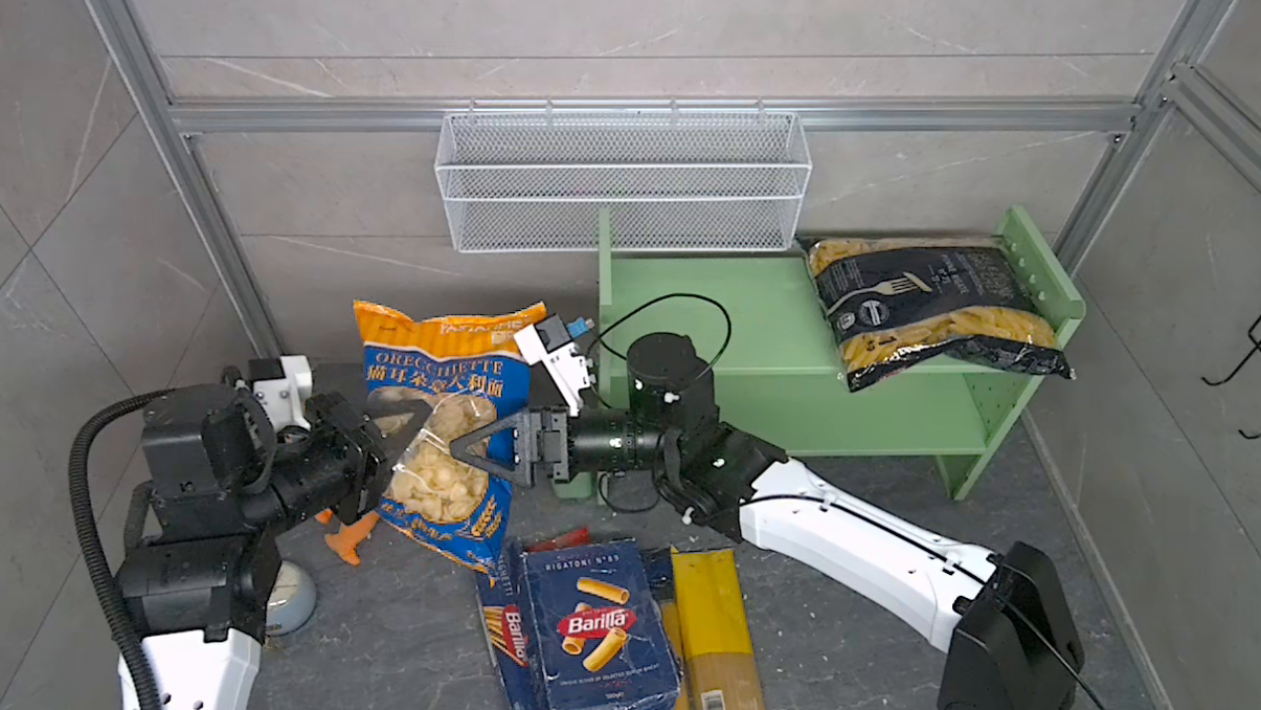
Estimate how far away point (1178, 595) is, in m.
0.920
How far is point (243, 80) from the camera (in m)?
0.918
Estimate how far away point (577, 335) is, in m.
0.675
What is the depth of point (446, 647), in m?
0.924
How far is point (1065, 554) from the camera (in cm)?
101.9
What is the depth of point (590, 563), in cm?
89.2
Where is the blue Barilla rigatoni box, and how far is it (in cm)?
(605, 644), 83.6 cm
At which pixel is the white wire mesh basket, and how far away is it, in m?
(519, 162), 0.935 m
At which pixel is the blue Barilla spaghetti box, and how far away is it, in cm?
(555, 584), 87.6 cm
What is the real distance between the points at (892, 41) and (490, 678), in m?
0.873
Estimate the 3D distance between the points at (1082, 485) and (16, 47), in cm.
137.7
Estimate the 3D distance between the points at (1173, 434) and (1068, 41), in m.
0.483
